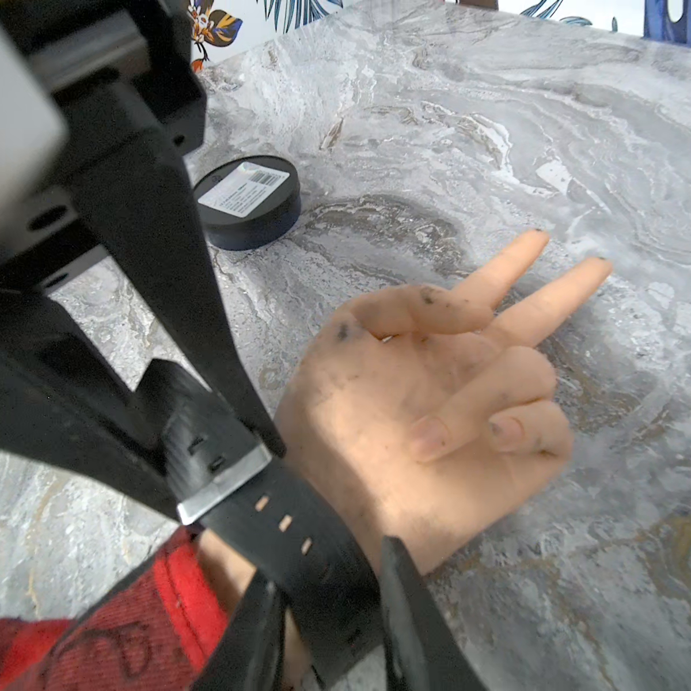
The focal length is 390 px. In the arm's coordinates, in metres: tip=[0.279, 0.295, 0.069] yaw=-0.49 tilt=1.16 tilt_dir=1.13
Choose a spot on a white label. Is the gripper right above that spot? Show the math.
White label: at (248, 201)
Going straight down, the gripper lands at: (341, 558)
Gap right in the picture ≈ -0.067 m
Gap up in the picture ≈ 0.213 m
Picture right, in the arm's axes = (cos(yaw), sin(yaw)) = (cos(-0.49), sin(-0.49)) = (0.882, -0.471)
Picture up, in the arm's axes = (-sin(yaw), cos(yaw)) = (0.471, 0.882)
Move = gap right · picture right + gap up · picture up = -0.067 · (0.882, -0.471) + 0.213 · (0.471, 0.882) = (0.041, 0.219) m
Goal = tip + move = (0.279, 0.295) + (0.041, 0.219) = (0.320, 0.514) m
Distance to move = √(0.041² + 0.219²) = 0.223 m
Lined up (within 0.02 m)? 0.223 ≥ 0.02, so no
